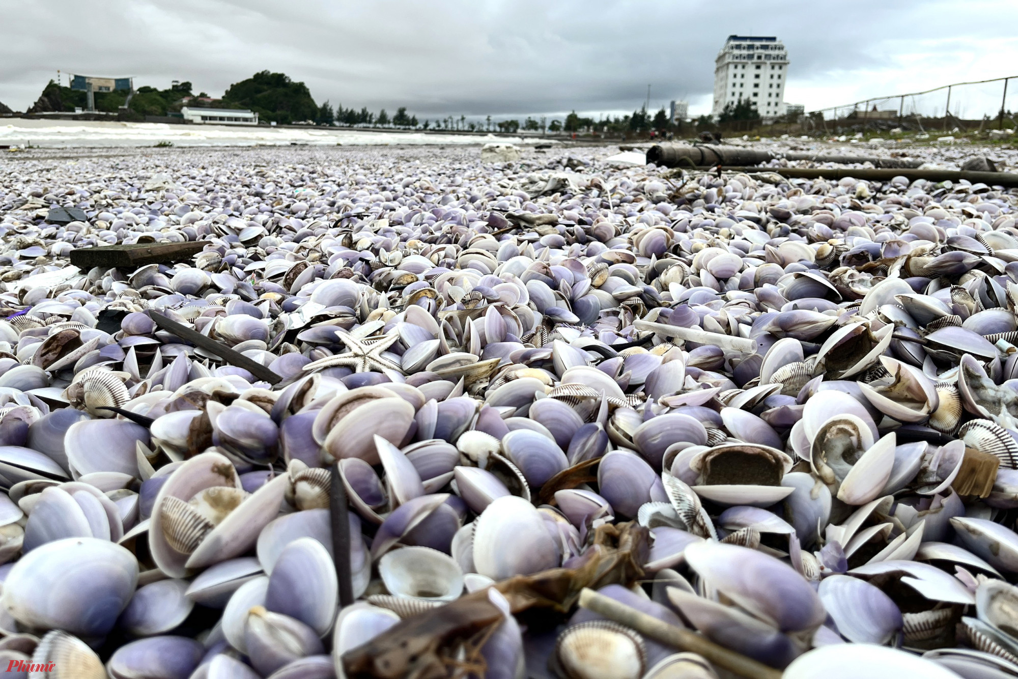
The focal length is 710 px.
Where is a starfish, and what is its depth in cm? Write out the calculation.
Position in the image: (359, 354)
Edges: (304, 365), (398, 338)
Size in the image = √((398 − 304)² + (365 − 338)²) = 98 px
Physical size ≈ 8.0 cm
Depth = focal length × physical size ÷ size in the image = 710 × 8.0 ÷ 98 = 58.0 cm
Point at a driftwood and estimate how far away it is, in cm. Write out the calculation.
Position in the image: (754, 156)
Edges: (646, 153), (921, 162)
Size in the image = √((921 − 646)² + (162 − 153)²) = 275 px
Physical size ≈ 91.5 cm
Depth = focal length × physical size ÷ size in the image = 710 × 91.5 ÷ 275 = 236.2 cm
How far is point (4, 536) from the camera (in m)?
0.399
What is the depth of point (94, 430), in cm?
46.0
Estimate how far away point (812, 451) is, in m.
0.438
